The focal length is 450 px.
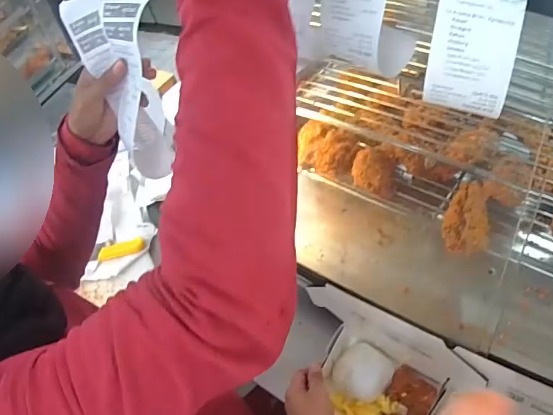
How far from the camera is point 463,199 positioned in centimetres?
53.2

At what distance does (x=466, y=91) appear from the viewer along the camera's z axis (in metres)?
0.28

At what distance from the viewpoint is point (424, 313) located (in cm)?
54.2

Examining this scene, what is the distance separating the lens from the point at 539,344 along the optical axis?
0.47 meters

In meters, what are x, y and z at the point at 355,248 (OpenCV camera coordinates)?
(0.114, 0.060, 0.646)

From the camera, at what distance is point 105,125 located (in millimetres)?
480

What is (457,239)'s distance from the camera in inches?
20.63

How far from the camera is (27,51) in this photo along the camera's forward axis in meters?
1.47

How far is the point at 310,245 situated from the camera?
680 millimetres

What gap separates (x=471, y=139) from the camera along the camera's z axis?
0.59 meters
